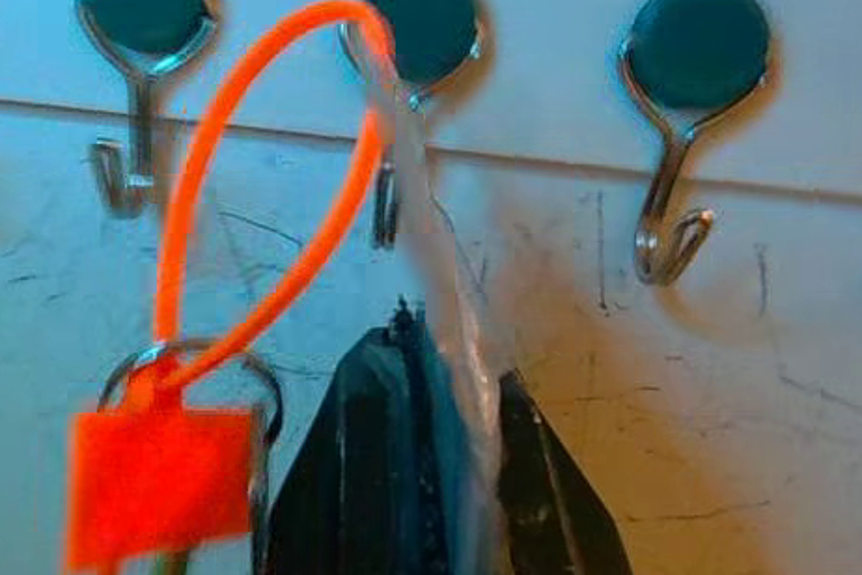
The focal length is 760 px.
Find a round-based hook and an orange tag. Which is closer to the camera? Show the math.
Round-based hook: pixel (695, 56), depth ≈ 11.9 cm
Orange tag: pixel (159, 476), depth ≈ 9.5 cm
Depths: 9.5 < 11.9
Closer: orange tag
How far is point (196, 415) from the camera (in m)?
0.096
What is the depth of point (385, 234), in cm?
13.1
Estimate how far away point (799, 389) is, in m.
0.126
